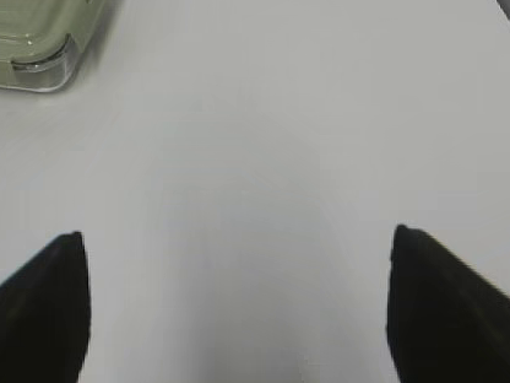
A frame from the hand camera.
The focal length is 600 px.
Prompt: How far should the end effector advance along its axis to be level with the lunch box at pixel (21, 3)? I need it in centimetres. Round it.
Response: In the pointing direction, the distance still to close between the jaws and the lunch box at pixel (21, 3) is 32 cm.

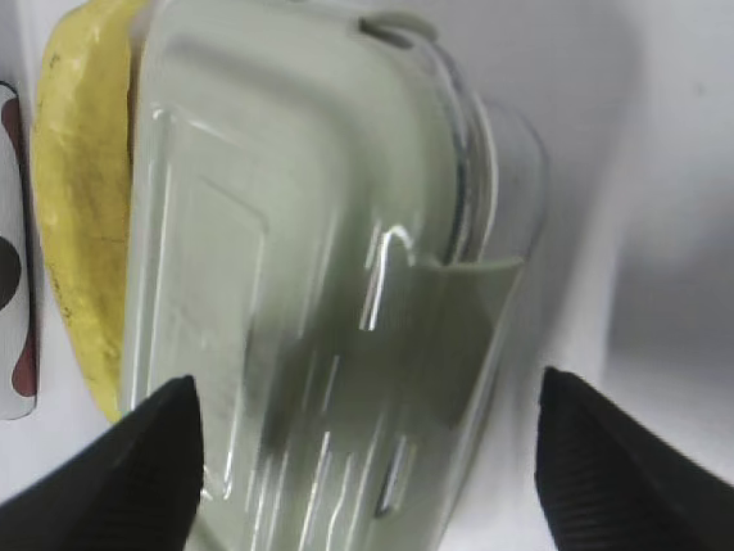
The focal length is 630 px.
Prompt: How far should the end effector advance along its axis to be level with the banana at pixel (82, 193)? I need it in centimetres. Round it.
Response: In the pointing direction, the distance still to close between the jaws and the banana at pixel (82, 193) is 17 cm.

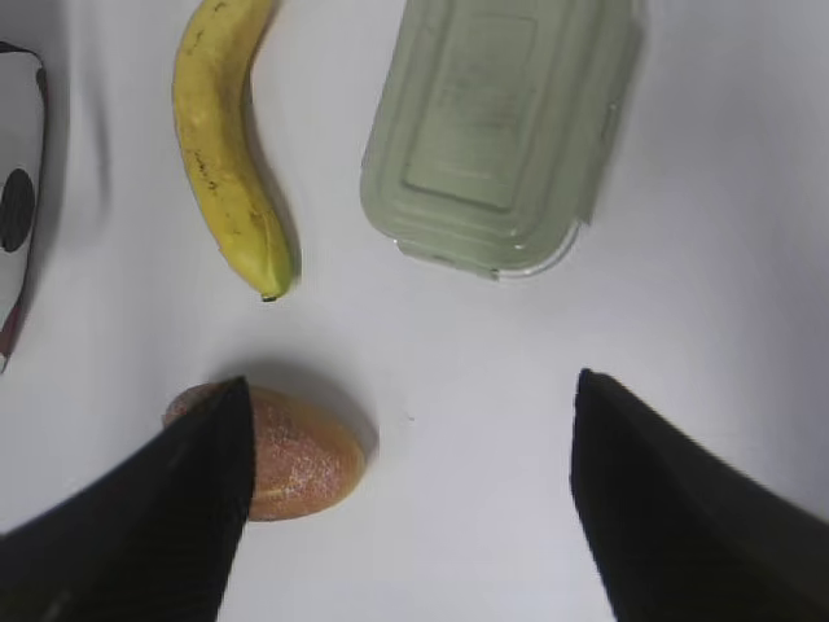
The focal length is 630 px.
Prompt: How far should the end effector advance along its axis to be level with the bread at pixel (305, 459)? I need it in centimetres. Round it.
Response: In the pointing direction, the distance still to close between the jaws and the bread at pixel (305, 459) is 14 cm.

